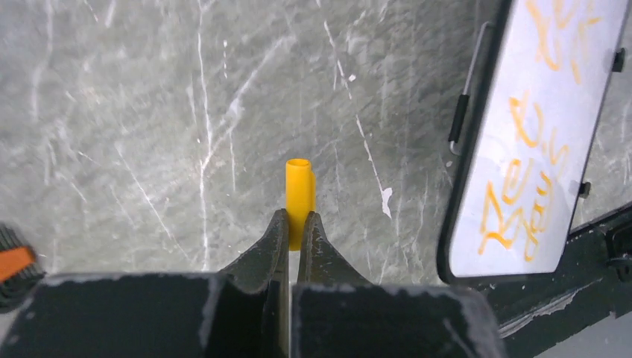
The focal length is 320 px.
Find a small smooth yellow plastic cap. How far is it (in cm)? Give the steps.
Position in the image: (299, 174)
Edges: (286, 204), (315, 204)
Size in pixels = 315 − 286 = 29 px
Real size ≈ 1.3 cm
Depth = focal length × real size ÷ size in pixels = 320 × 1.3 ÷ 29 = 14.3 cm
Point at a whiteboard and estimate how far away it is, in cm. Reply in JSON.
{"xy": [560, 36], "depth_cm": 21.5}
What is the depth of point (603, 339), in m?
0.406
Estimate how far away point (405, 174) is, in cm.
34.6
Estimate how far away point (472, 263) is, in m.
0.180
